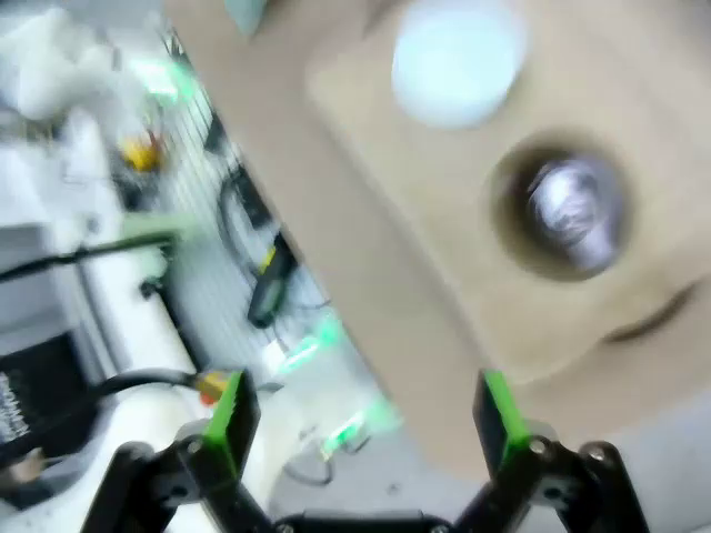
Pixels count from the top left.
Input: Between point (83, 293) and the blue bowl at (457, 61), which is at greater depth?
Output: Point (83, 293).
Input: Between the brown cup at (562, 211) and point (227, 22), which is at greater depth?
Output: Point (227, 22).
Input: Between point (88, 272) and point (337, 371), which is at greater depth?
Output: Point (88, 272).
